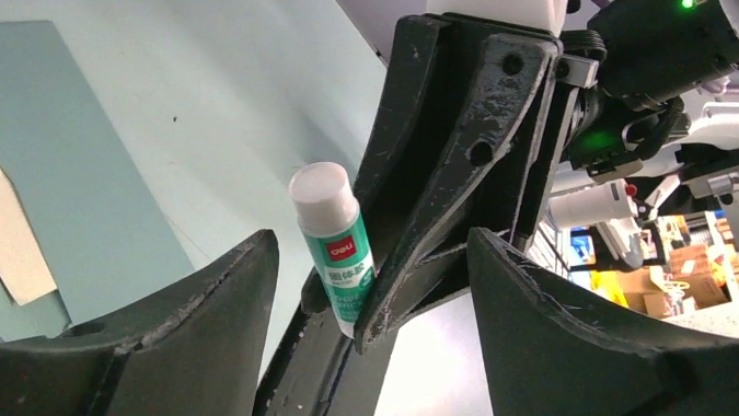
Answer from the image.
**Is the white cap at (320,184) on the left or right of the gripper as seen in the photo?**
left

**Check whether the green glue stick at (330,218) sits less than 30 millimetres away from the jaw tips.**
Yep

